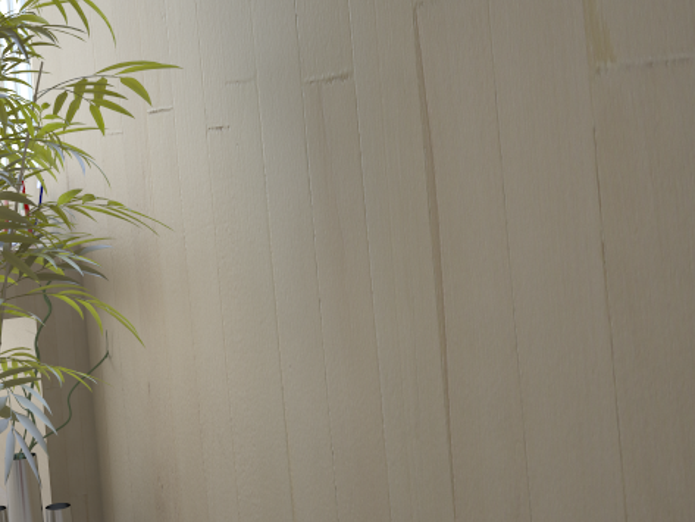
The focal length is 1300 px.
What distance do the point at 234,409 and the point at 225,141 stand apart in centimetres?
52

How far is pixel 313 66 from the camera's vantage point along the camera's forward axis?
2.03m

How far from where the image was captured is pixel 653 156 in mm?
1353

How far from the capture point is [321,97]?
2017 mm

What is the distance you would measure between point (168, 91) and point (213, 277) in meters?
0.41

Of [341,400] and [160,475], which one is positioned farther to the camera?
[160,475]

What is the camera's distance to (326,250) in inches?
81.2

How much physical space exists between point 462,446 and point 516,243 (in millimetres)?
320

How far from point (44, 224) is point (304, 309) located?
1.51ft

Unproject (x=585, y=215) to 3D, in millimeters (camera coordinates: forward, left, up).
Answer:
(1464, -261, 52)

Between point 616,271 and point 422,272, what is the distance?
0.42 meters

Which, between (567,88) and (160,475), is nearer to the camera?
(567,88)

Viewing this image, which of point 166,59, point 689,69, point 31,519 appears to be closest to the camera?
point 689,69

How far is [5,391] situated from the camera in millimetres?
3828

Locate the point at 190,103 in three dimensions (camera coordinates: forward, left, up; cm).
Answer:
(254, 31, 31)

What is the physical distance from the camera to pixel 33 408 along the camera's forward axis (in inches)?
81.5

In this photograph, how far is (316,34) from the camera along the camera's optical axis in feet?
6.57

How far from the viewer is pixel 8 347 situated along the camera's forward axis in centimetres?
372

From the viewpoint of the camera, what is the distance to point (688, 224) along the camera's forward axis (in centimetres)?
132

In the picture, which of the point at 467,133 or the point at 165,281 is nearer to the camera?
the point at 467,133

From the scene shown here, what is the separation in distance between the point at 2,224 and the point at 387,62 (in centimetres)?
73

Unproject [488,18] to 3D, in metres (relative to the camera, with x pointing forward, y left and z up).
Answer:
(1.58, -0.17, 0.29)

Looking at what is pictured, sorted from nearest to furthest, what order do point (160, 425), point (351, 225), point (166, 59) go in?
point (351, 225), point (166, 59), point (160, 425)
